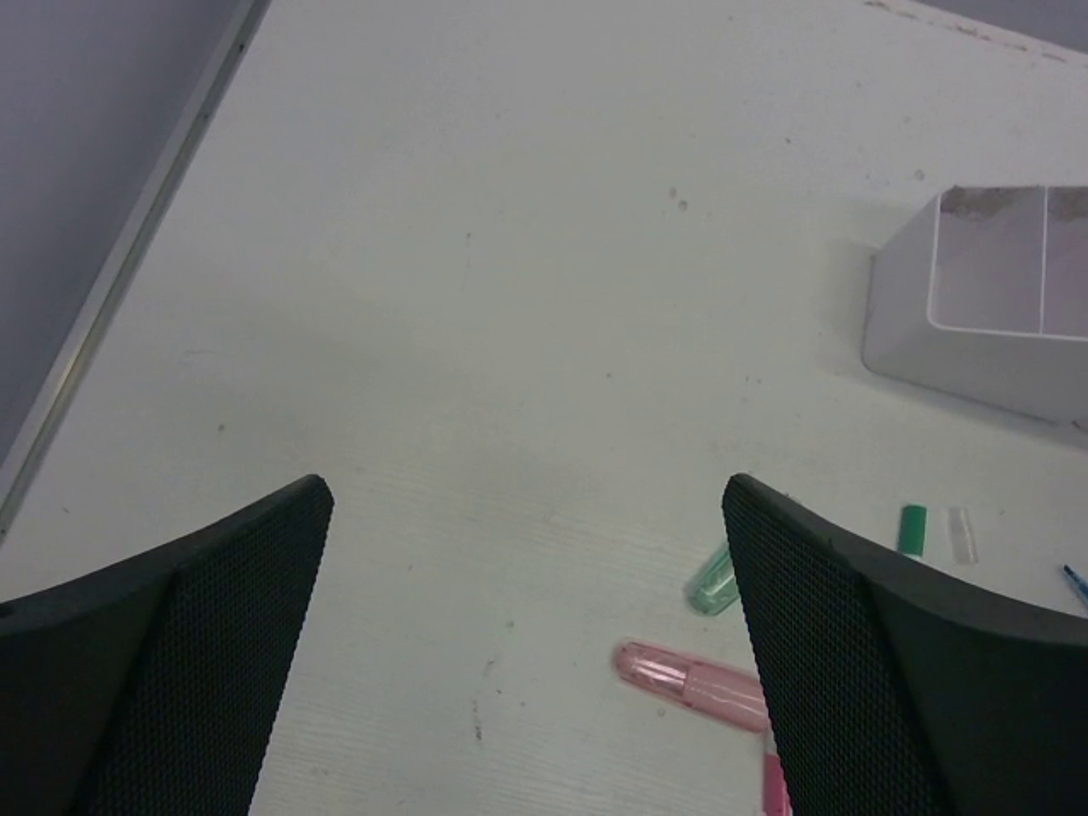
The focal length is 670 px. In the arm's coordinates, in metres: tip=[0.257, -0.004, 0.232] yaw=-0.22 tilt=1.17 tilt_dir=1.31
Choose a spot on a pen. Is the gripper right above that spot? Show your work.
Pen: at (716, 689)
Where the gripper would land: (492, 590)
Error right in the image ≈ 0.118 m
Error up in the image ≈ -0.050 m
Image right, in the arm's axes = (cos(yaw), sin(yaw)) = (cos(-0.22), sin(-0.22)) = (0.976, -0.218)
Image up, in the arm's axes = (-sin(yaw), cos(yaw)) = (0.218, 0.976)
Move = error right · image right + error up · image up = 0.118 · (0.976, -0.218) + (-0.050) · (0.218, 0.976) = (0.104, -0.075) m
New position = tip + move = (0.257, -0.004) + (0.104, -0.075) = (0.361, -0.079) m
Length of the move = √(0.104² + (-0.075)²) = 0.128 m
Lined up (within 0.02 m)? 0.128 ≥ 0.02, so no
